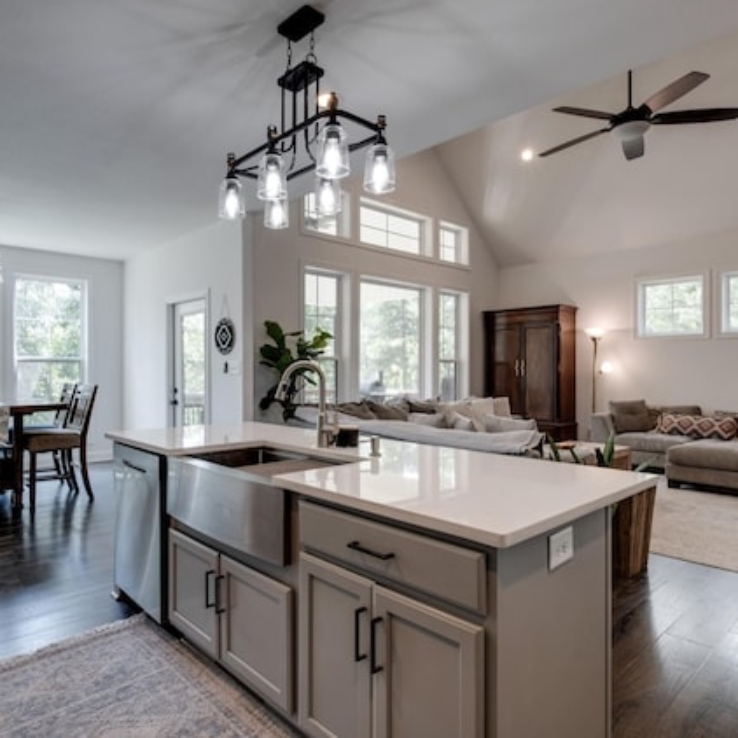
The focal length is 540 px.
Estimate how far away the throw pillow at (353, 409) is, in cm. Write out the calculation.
Endpoints: (336, 405), (375, 415)
Physical span ≈ 40.5 cm
Span in the image = sqrt((375 - 336)^2 + (415 - 405)^2) = 40 px
Distance = focal length * physical span / span in the image = 540 * 40.5 / 40 = 546.8 cm
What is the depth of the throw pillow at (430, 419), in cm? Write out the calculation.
Endpoints: (409, 419), (446, 419)
Physical span ≈ 30.5 cm
Span in the image = 446 - 409 = 37 px
Distance = focal length * physical span / span in the image = 540 * 30.5 / 37 = 445.1 cm
